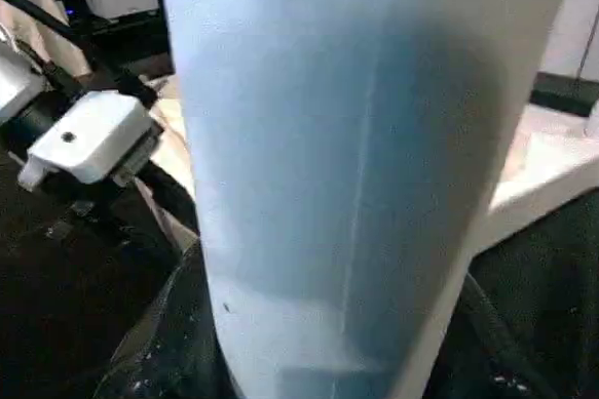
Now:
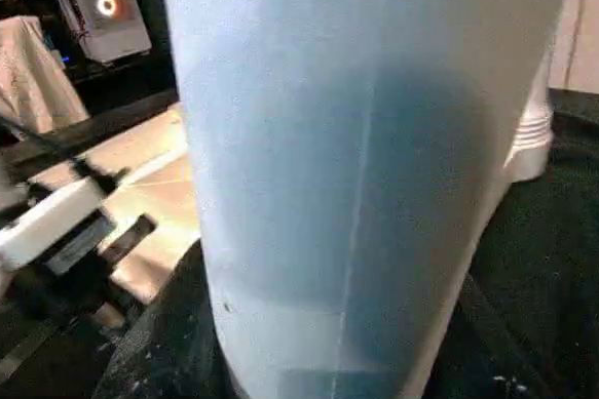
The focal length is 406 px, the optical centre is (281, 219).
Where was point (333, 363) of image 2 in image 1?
moved
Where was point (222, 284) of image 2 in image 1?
on the gripper
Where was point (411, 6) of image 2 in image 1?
out of view
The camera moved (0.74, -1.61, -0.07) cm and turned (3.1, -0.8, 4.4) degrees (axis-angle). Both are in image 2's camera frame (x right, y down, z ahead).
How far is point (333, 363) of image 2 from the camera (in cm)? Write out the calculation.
Same point in image 1: it moved, so can't triangulate
Depth by eye: about 6.1 cm
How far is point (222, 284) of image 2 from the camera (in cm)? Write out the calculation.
Same point in image 1: it moves with the camera, so can't triangulate
Depth by eye: about 6.3 cm
